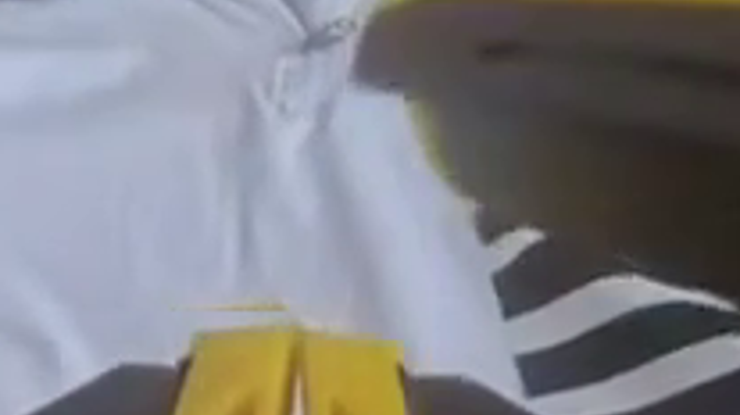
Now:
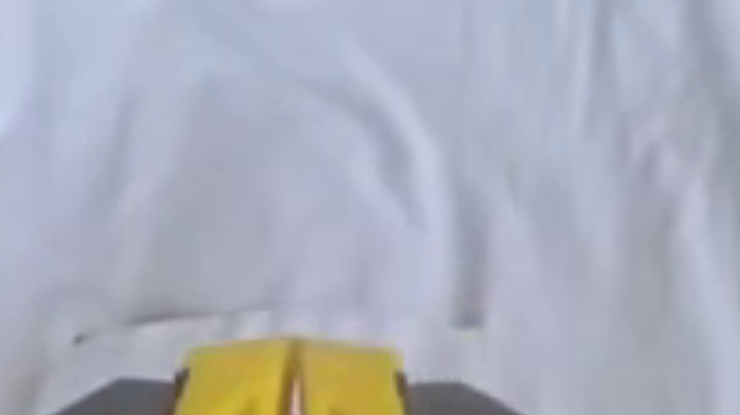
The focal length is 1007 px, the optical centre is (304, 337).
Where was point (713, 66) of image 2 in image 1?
[347, 235]
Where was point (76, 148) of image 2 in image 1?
out of view
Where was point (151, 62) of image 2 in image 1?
out of view
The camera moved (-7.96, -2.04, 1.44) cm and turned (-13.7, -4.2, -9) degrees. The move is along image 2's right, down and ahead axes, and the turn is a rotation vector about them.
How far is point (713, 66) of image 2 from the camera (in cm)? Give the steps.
Match in image 1: (347, 235)
Lens distortion: too large to triangulate
Depth by eye ≈ 29.6 cm
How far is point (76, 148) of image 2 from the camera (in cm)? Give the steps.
Match in image 1: out of view, so can't triangulate
Depth by eye ≈ 32.9 cm
